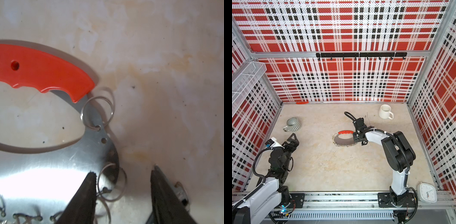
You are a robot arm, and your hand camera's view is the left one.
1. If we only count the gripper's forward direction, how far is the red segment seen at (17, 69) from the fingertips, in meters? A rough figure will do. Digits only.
0.05
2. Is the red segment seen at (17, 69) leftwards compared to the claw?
Yes
